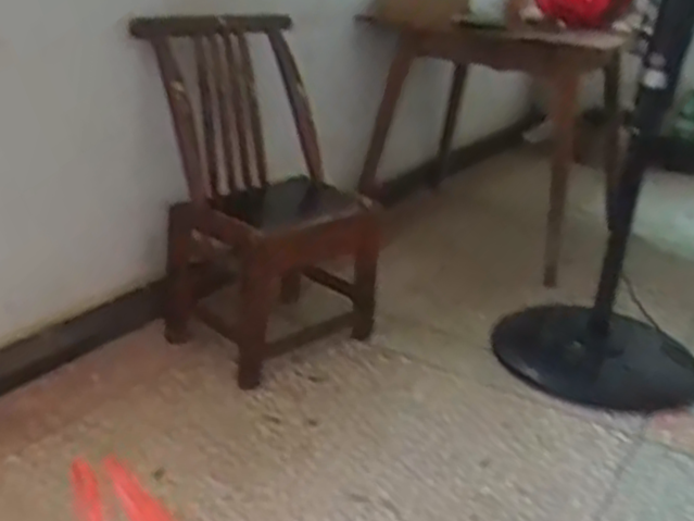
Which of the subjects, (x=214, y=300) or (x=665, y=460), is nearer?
(x=665, y=460)

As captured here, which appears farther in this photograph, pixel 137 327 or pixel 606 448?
pixel 137 327

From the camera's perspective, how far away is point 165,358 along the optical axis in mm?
1569

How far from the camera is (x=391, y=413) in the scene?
1.437 metres

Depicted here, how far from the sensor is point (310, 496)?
1241 mm

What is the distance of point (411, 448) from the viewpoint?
1350mm

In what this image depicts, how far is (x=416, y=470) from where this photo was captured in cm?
130.9

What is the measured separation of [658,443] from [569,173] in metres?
0.763

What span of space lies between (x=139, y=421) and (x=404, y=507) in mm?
481

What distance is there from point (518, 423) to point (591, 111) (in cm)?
77.0

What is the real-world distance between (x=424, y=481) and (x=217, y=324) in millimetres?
496

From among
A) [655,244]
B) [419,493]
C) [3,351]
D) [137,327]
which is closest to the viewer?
[419,493]

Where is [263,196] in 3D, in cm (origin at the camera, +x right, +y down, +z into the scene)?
(-16.7, -12.8, 160.8)

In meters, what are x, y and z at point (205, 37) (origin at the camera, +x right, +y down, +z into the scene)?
(-0.267, -0.421, 1.523)

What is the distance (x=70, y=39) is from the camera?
1619mm

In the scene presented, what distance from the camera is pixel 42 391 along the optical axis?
4.745ft

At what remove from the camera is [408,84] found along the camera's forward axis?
215.4cm

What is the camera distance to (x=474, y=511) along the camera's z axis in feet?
4.025

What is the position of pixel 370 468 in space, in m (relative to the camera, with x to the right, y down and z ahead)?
(0.038, 0.333, 1.301)

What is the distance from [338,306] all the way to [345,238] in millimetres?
257

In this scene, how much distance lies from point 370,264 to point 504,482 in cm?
50.1

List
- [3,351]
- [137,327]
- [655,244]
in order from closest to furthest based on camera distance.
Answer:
[3,351]
[137,327]
[655,244]

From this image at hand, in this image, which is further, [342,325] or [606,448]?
[342,325]
